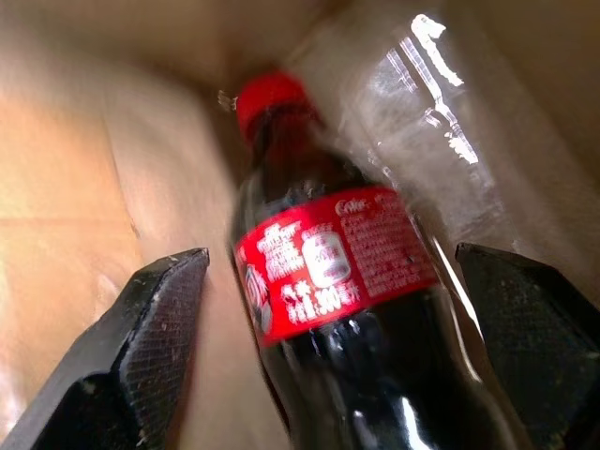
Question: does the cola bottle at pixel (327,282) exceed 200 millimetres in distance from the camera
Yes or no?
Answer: no

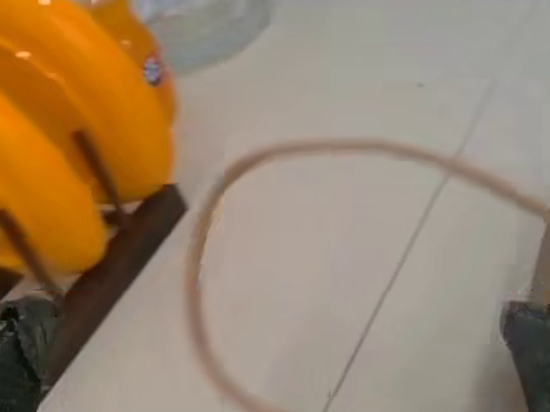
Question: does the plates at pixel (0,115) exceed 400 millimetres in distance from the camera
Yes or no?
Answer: no

